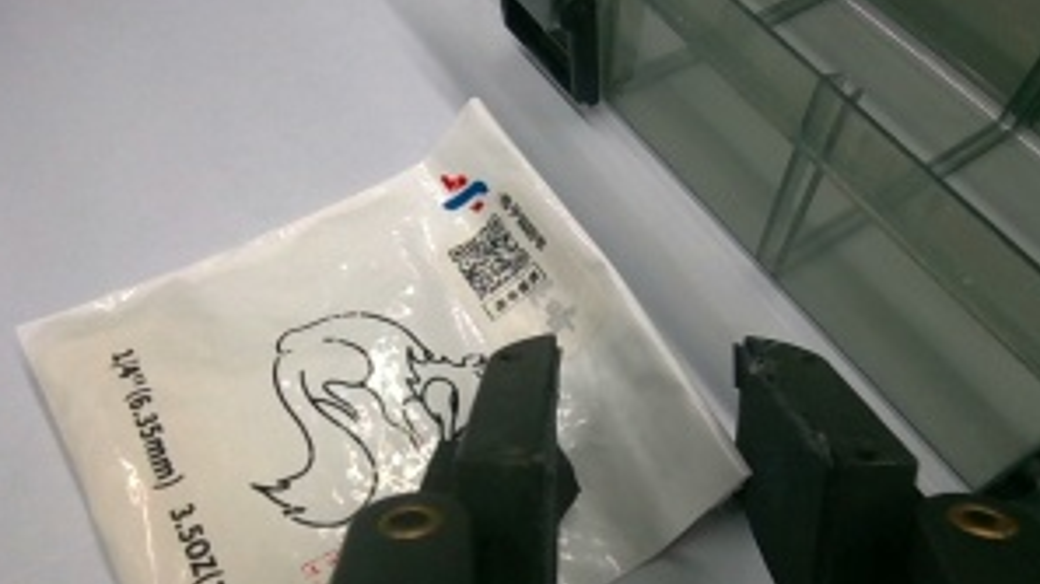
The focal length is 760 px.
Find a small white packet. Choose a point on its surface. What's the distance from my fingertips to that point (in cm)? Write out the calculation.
Where the fingertips would meet: pixel (643, 399), depth ≈ 11.2 cm
Small white packet: pixel (257, 382), depth ≈ 11.7 cm
Ahead = object depth - fingertip depth = 11.7 - 11.2 = 0.5 cm
Right of the fingertips ≈ -5.9 cm
Down from the fingertips ≈ -0.2 cm
Straight-line distance = sqrt(ahead^2 + right^2 + down^2) = sqrt(0.5^2 + (-5.9)^2 + (-0.2)^2) = 5.9 cm
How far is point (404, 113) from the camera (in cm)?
14.5
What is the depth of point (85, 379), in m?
0.12
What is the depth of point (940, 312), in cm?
9.4
